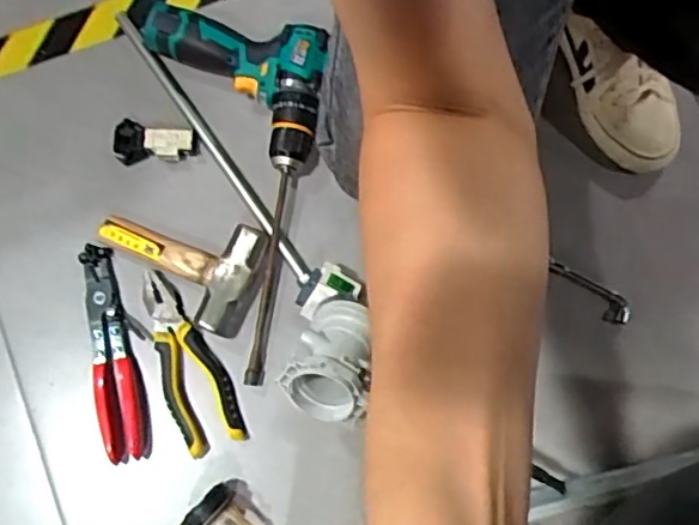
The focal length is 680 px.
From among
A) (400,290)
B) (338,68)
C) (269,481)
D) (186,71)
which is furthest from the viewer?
(186,71)

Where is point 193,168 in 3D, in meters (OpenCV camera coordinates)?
(-0.172, -0.103, 0.753)

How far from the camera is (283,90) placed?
0.709 meters

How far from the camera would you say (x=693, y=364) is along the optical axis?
700 millimetres

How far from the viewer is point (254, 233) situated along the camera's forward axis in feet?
2.295

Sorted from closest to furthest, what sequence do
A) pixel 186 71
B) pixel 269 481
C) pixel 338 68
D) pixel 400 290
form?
pixel 400 290
pixel 338 68
pixel 269 481
pixel 186 71

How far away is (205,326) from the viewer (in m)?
0.682

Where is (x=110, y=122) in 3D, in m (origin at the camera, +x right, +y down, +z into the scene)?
(-0.256, -0.149, 0.733)

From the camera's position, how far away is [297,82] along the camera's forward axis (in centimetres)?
71.0

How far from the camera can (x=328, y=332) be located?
628 millimetres

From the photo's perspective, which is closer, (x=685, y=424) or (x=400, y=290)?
(x=400, y=290)

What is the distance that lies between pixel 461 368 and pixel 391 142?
0.384ft

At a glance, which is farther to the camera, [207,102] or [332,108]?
[207,102]

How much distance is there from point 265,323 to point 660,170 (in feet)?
1.498

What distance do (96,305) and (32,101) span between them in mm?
235

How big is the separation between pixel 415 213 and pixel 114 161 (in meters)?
0.520

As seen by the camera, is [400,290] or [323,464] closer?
[400,290]

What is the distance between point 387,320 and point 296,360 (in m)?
0.344

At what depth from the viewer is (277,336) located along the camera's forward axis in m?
0.706

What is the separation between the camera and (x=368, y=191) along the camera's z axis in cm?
31.6

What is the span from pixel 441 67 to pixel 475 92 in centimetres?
2.2

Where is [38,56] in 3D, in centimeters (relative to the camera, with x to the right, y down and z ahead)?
(-33.5, -22.2, 73.9)

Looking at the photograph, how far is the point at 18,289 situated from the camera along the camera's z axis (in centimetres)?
72.5
